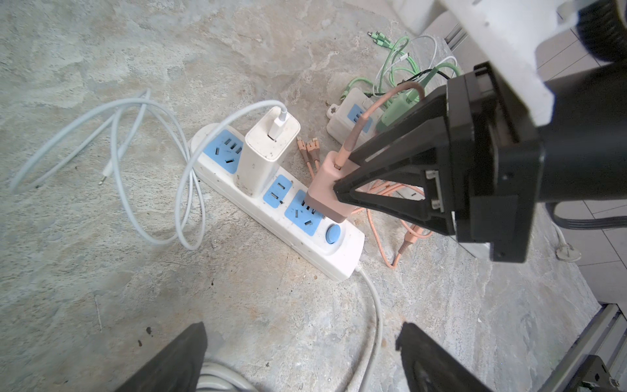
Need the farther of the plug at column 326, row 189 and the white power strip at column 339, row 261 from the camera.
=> The white power strip.
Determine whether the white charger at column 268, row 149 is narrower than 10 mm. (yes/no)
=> No.
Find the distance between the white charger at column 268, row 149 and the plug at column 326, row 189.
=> 56 mm.
